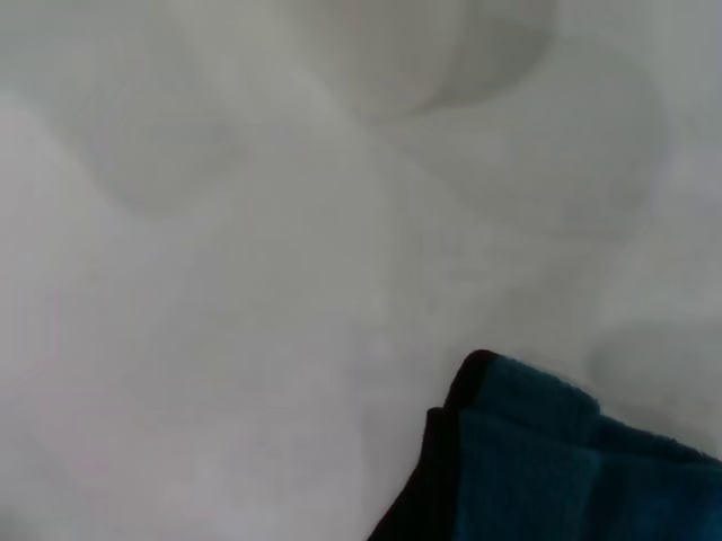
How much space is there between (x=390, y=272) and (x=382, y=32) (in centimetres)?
9.5

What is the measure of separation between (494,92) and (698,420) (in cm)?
15.4

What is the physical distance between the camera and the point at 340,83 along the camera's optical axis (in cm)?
27.1

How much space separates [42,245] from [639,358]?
0.856 feet

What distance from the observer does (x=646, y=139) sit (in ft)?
0.847

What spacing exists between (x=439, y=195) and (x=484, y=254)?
3.0cm

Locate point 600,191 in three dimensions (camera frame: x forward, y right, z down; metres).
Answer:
(0.266, 0.090, -0.031)

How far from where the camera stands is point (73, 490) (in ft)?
1.101

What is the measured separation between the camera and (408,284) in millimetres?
286

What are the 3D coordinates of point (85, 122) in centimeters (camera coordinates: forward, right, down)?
(29.2, -12.0, -6.4)

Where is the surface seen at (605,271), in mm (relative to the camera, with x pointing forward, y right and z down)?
(272, 94, 0)

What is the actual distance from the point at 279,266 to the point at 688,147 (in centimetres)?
16.8

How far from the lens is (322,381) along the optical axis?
30.3 cm

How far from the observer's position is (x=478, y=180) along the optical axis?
10.73 inches

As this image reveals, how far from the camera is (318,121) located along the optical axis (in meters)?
0.277

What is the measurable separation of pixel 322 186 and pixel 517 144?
0.080m

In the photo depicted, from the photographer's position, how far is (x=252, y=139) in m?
0.283

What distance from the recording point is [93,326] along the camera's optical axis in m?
0.315
